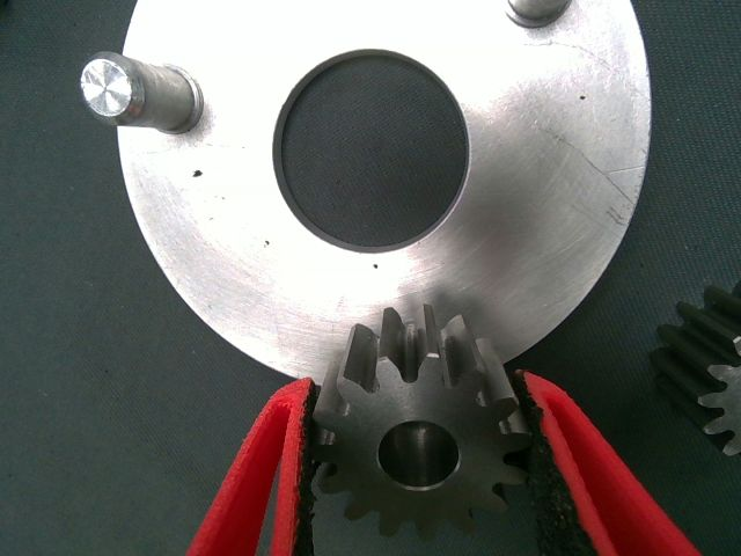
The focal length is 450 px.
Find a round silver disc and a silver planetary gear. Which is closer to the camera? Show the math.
Round silver disc: at (544, 243), depth ≈ 11.6 cm
Silver planetary gear: at (416, 446), depth ≈ 9.0 cm
Comparison: 9.0 < 11.6
Answer: silver planetary gear
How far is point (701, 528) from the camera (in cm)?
14.4
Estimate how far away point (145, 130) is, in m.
0.116
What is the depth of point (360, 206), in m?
0.124
